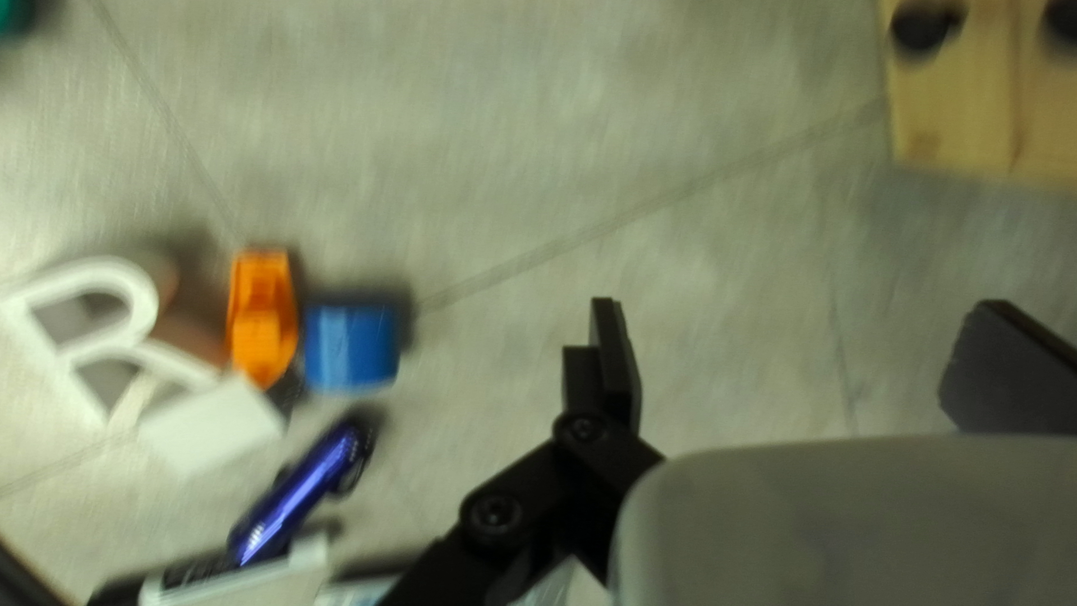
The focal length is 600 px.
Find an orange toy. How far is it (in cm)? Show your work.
Location: (264, 316)
Edges: (261, 249), (261, 389)
Size in pixels = 389 - 249 = 140 px
Real size ≈ 6.5 cm
Distance = focal length · real size / size in pixels = 600 · 6.5 / 140 = 27.9 cm
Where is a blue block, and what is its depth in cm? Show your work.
Location: (350, 351)
Edges: (302, 349), (398, 348)
Size in pixels = √((398 - 302)² + (349 - 348)²) = 96 px
Real size ≈ 4.4 cm
Distance = focal length · real size / size in pixels = 600 · 4.4 / 96 = 27.5 cm
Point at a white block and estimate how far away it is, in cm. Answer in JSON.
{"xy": [212, 427], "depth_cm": 27.9}
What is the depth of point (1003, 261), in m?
0.441
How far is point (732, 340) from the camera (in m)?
0.389
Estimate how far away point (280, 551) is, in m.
0.323
